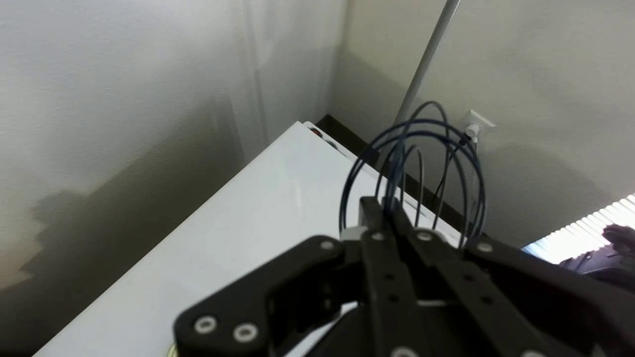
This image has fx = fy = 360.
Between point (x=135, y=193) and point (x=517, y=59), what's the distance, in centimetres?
Approximately 83.2 centimetres
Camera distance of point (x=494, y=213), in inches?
Approximately 42.3 inches
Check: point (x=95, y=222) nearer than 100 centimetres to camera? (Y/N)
Y
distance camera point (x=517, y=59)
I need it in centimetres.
Approximately 72.8 centimetres
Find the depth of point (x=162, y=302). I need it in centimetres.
Approximately 50.1 centimetres
